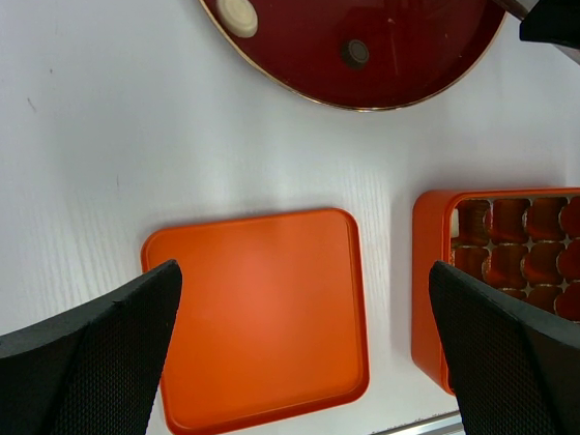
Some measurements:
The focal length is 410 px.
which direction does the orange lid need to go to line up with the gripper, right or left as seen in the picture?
right
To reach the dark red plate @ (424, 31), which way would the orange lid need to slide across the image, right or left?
right
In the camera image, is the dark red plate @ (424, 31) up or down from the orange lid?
up
